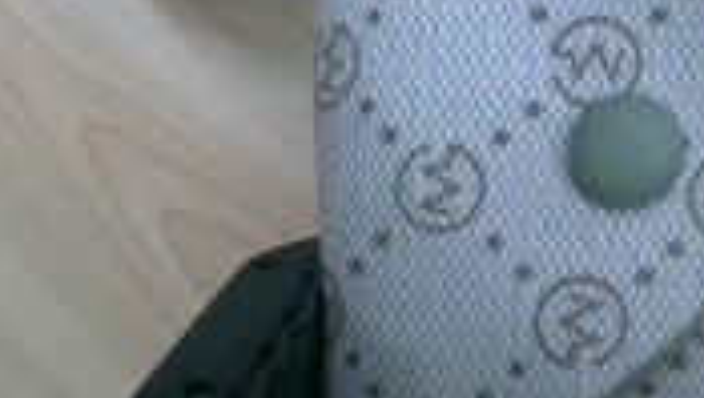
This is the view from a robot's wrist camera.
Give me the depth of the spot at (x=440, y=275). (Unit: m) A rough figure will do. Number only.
0.08
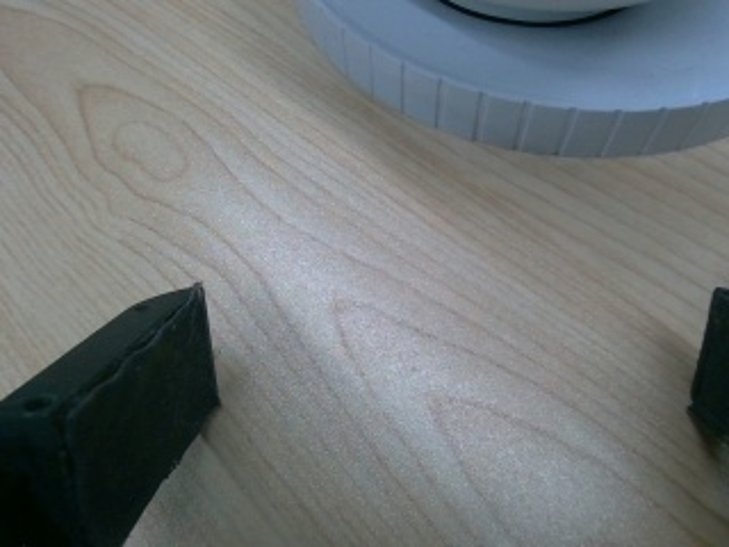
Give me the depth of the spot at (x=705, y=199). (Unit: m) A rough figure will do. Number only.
0.11
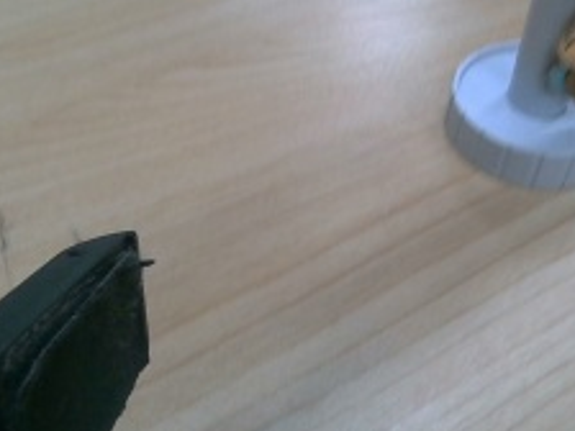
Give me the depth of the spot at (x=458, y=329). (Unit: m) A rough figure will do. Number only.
0.15
